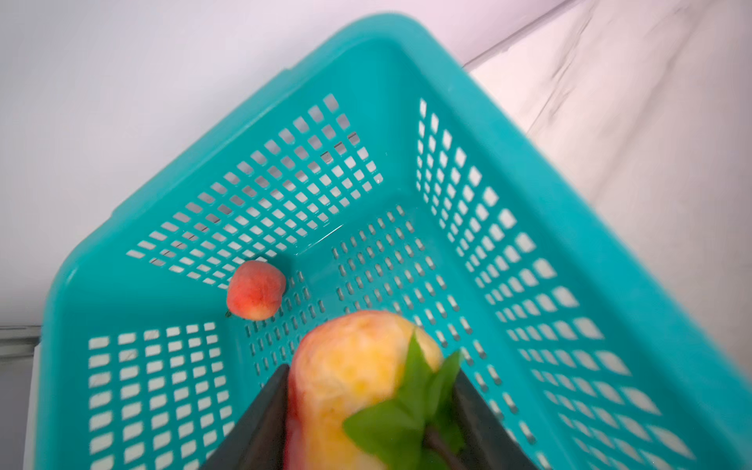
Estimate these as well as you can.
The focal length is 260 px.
<question>Which direction must the pink-red fruit at (255, 290) be moved, horizontally, to be centred in the photograph?</question>
<answer>Right</answer>
<question>In comparison to the yellow-orange leafy fake fruit at (349, 349), how is the pink-red fruit at (255, 290) placed relative to the camera: farther or closer?</question>
<answer>Farther</answer>
<question>Given a maximum jaw aperture of 1.8 cm, is the pink-red fruit at (255, 290) narrow enough to be grasped between the jaws? Write 1 for yes and 0 for no.</question>
<answer>0</answer>
